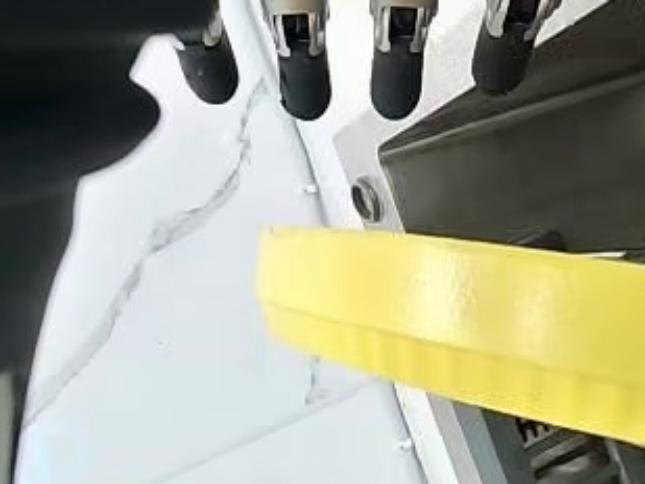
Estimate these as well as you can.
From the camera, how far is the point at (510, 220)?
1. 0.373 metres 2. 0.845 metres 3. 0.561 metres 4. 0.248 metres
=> 1.
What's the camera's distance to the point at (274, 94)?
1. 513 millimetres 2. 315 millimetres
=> 1.
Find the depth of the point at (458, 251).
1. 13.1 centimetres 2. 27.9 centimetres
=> 1.
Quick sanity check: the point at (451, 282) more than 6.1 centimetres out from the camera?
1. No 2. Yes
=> 2.
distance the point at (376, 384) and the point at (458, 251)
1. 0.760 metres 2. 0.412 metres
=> 2.
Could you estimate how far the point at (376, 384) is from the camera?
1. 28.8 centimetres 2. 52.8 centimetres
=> 2.
